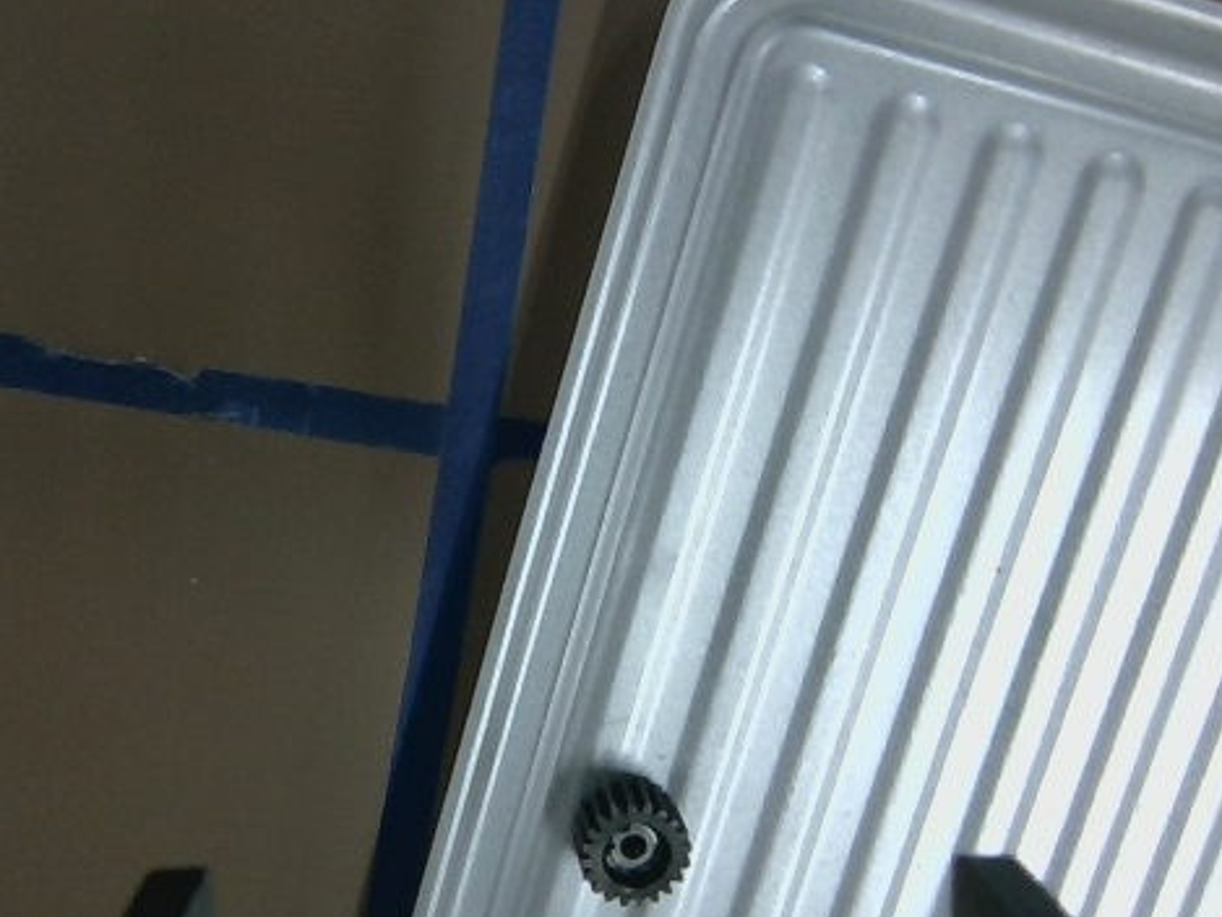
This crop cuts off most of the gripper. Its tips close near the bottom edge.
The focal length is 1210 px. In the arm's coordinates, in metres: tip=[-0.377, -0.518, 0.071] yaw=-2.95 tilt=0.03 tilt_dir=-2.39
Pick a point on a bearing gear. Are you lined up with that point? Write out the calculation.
Bearing gear: at (626, 832)
Going straight down, the gripper lands at: (536, 708)
Offset right in the image ≈ 0.015 m
Offset up in the image ≈ -0.020 m
Image right, in the arm's axes = (cos(yaw), sin(yaw)) = (cos(-2.95), sin(-2.95)) = (-0.982, -0.190)
Image up, in the arm's axes = (-sin(yaw), cos(yaw)) = (0.190, -0.982)
Move = offset right × image right + offset up × image up = 0.015 × (-0.982, -0.190) + (-0.020) × (0.190, -0.982) = (-0.019, 0.017) m
Goal = tip + move = (-0.377, -0.518) + (-0.019, 0.017) = (-0.396, -0.501) m
Length of the move = √((-0.019)² + 0.017²) = 0.025 m
Lined up (within 0.02 m)? 0.025 ≥ 0.02, so no
